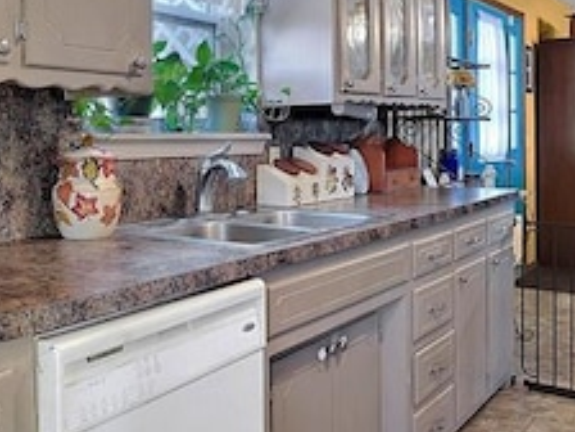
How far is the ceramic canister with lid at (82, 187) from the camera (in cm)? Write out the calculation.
Edges: (86, 135), (86, 240)
Real size ≈ 26.6 cm
Size in the image = 240 − 135 = 105 px
Focal length ≈ 730 px
Distance = focal length × real size / size in the image = 730 × 26.6 / 105 = 184.9 cm
